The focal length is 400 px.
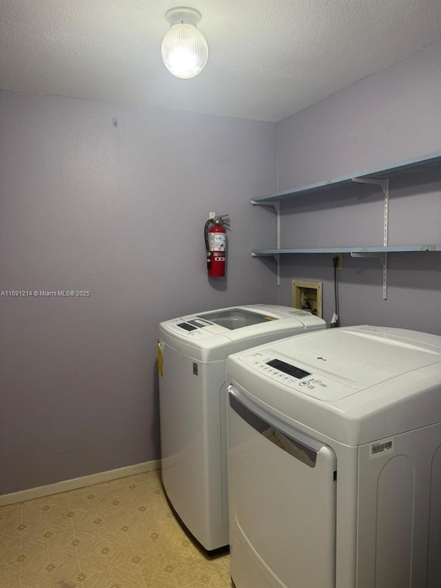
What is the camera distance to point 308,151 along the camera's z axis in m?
2.56

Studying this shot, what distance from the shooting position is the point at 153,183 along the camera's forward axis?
8.24 ft

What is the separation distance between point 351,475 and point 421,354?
54 centimetres

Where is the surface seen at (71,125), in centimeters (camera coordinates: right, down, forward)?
(-85, -96, 230)

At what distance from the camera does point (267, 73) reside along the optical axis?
2.04 meters

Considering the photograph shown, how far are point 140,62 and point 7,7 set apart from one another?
589 millimetres

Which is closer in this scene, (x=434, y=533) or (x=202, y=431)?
(x=434, y=533)

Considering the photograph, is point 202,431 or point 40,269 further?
point 40,269

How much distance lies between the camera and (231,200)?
2.74 m

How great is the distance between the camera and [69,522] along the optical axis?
2178 millimetres

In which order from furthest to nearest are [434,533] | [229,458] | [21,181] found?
[21,181]
[229,458]
[434,533]

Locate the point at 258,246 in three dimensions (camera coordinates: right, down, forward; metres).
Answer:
(0.27, -0.34, 2.87)

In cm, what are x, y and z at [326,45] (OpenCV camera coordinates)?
(46, -109, 177)

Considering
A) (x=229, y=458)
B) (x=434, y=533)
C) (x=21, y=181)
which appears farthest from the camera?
(x=21, y=181)

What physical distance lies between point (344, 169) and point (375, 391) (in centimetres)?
157

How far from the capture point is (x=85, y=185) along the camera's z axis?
236 cm

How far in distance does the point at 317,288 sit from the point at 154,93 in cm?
149

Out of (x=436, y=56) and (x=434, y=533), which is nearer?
(x=434, y=533)

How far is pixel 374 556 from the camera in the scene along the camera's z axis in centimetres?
108

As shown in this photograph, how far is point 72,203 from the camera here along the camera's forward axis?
2.34m

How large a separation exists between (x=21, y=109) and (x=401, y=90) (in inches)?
77.4

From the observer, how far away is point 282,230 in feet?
9.44

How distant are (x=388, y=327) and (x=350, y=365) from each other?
0.83 meters
